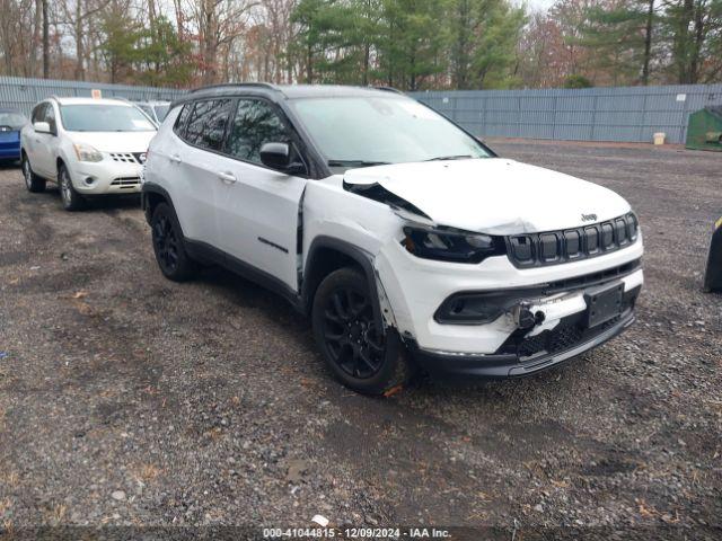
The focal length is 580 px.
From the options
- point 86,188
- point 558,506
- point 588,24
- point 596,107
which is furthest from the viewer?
point 588,24

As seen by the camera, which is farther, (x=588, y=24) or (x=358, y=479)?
(x=588, y=24)

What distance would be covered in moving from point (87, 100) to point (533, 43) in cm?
4556

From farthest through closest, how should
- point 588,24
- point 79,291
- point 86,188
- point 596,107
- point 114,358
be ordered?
point 588,24 → point 596,107 → point 86,188 → point 79,291 → point 114,358

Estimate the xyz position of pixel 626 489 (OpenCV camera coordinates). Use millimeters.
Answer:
(1229, 1015, 2699)

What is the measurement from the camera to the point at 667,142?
2353 centimetres

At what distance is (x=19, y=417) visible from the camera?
128 inches

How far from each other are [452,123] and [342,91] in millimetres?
976

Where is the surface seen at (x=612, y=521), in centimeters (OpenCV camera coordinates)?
(107, 107, 250)

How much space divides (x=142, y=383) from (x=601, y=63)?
117 ft

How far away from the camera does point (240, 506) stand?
257 centimetres

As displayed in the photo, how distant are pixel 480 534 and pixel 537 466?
1.96 ft

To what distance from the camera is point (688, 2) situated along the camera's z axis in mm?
29125

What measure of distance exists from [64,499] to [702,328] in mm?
4441

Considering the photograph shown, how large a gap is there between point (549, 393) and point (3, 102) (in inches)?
1073

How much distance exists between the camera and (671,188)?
36.9 ft

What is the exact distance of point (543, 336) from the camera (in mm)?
2969

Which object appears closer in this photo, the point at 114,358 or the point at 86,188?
the point at 114,358

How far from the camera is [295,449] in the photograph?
2986 mm

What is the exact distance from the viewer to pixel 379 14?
3703cm

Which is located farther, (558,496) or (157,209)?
(157,209)

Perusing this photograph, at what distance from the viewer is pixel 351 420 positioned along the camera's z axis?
3.24 m

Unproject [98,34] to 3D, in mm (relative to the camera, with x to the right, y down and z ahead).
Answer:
(-17579, -15840, 39094)
